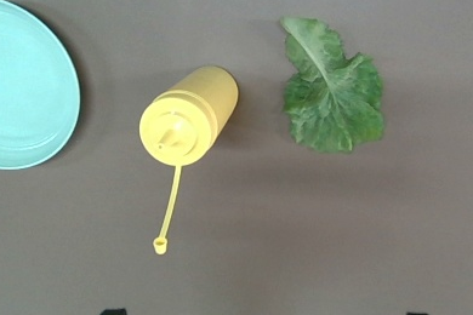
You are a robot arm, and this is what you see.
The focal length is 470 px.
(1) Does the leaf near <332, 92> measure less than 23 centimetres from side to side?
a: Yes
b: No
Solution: a
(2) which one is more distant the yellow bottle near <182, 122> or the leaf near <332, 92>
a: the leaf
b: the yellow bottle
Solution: a
